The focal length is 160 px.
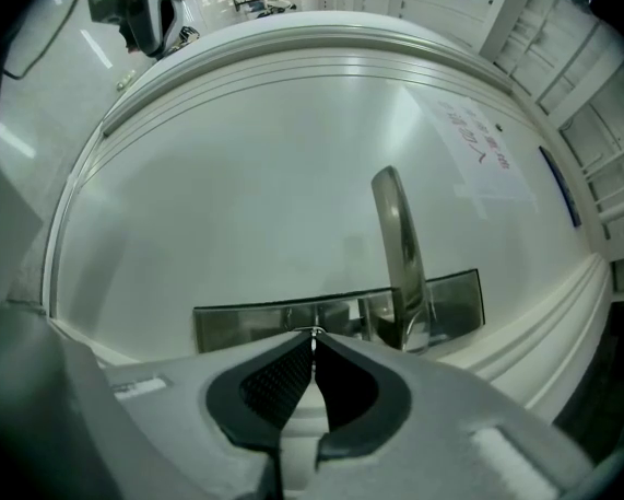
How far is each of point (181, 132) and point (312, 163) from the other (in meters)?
0.303

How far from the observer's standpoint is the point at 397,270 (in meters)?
0.101

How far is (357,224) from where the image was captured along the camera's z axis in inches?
6.71

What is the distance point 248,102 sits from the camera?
0.801 ft

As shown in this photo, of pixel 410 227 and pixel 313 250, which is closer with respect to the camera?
pixel 410 227

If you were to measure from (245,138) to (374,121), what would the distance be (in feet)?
0.662

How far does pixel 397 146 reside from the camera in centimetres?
19.3

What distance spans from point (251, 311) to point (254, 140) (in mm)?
234

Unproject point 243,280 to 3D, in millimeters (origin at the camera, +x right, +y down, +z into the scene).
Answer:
(-72, 32, 165)

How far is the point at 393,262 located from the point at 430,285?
3.32 inches

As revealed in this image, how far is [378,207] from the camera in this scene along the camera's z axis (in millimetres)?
115

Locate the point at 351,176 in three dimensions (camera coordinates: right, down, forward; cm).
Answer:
(4.7, -8.8, 18.5)

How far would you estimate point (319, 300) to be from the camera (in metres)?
0.154

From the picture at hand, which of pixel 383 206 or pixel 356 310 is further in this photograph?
pixel 356 310

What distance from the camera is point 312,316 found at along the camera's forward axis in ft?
0.481

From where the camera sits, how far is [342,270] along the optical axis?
0.160 m

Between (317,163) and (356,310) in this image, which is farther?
(317,163)

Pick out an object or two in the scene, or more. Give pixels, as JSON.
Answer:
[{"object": "key", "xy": [315, 333]}]
